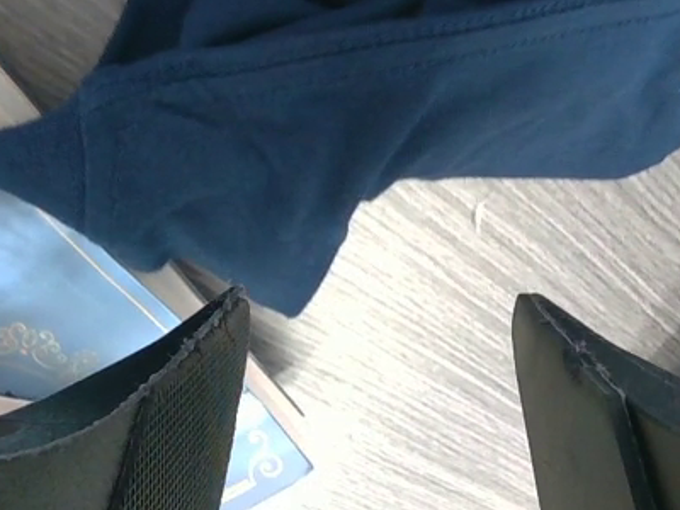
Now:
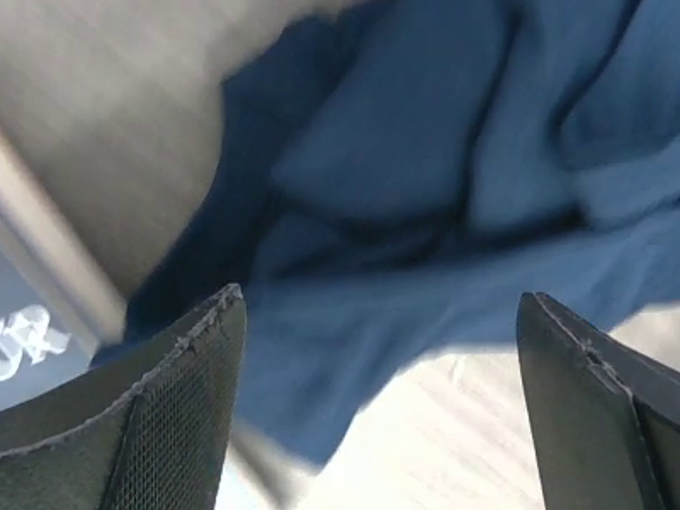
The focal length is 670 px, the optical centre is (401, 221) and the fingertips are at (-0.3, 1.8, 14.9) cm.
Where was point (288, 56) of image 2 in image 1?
out of view
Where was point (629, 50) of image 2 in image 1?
out of view
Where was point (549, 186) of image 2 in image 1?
out of view
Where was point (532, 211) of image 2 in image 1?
out of view
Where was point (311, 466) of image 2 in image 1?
[284, 313]
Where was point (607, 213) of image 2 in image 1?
out of view
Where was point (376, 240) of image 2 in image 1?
out of view
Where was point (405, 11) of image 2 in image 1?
out of view
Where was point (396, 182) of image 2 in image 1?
out of view
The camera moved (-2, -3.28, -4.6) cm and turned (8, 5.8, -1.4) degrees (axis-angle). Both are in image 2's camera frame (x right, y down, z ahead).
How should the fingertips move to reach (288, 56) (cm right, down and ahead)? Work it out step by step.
Same point in image 1: out of view, so can't triangulate
Depth by eye ≈ 20.6 cm
Right of the camera = (x − centre x) × depth / focal length = (288 − 401) × 20.6 / 670 = -3.5 cm
Down from the camera = (y − centre y) × depth / focal length = (56 − 221) × 20.6 / 670 = -5.1 cm
From the fingertips = (right, down, depth) − fingertips = (-3.5, -5.1, 20.6) − (-0.3, 1.8, 14.9) = (-3.2, -6.9, 5.7) cm
Between the fingers? no
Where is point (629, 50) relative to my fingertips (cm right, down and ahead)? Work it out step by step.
Same point in image 1: out of view, so can't triangulate
Depth by eye ≈ 20.2 cm
Right of the camera = (x − centre x) × depth / focal length = (629 − 401) × 20.2 / 670 = 6.9 cm
Down from the camera = (y − centre y) × depth / focal length = (50 − 221) × 20.2 / 670 = -5.2 cm
From the fingertips = (right, down, depth) − fingertips = (6.9, -5.2, 20.2) − (-0.3, 1.8, 14.9) = (7.2, -7.0, 5.3) cm
Between the fingers? no
